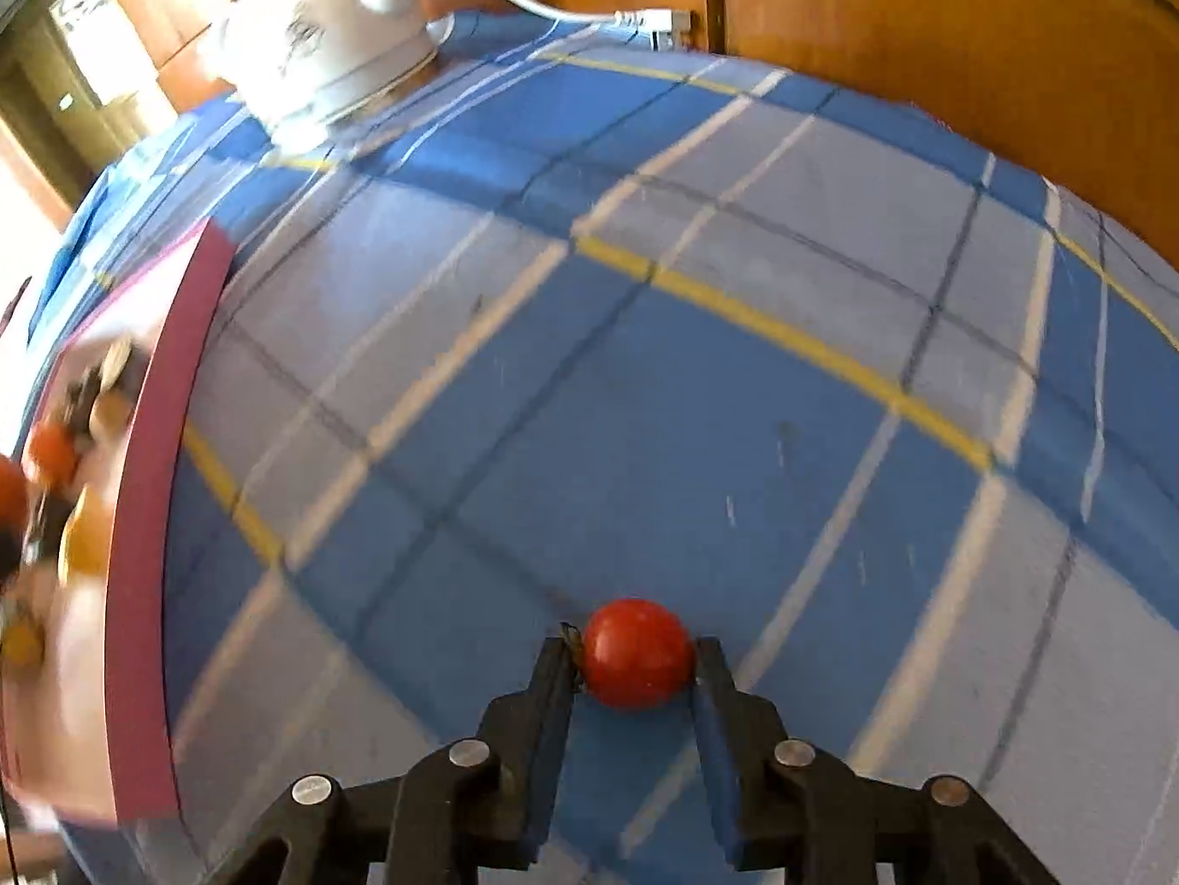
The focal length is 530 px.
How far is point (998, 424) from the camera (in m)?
0.143
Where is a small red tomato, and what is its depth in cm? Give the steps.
Position in the image: (639, 653)
Endpoints: (603, 705), (669, 610)
Span in the image = √((669 − 603)² + (705 − 610)²) = 116 px
Actual span ≈ 2.6 cm
Distance = focal length × actual span / span in the image = 530 × 2.6 / 116 = 11.9 cm
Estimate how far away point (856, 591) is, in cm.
13.1
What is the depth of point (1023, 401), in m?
0.144
